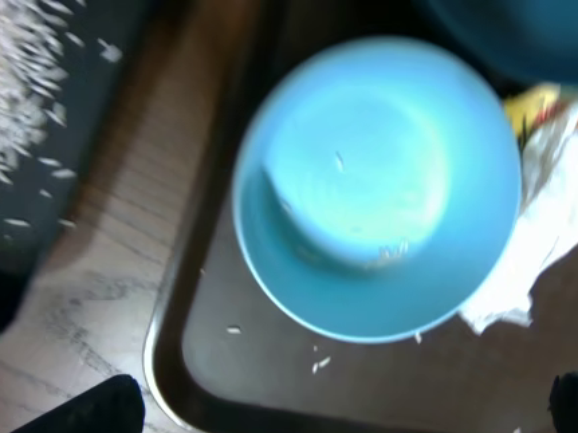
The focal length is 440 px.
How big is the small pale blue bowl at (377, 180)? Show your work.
Actual size ≈ 11.9 cm
Edge pixels: (269, 295), (483, 81)
Size in the image = √((483 − 269)² + (295 − 81)²) = 303 px
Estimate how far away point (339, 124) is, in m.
0.203
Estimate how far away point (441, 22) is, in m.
0.166
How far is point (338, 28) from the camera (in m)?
0.195
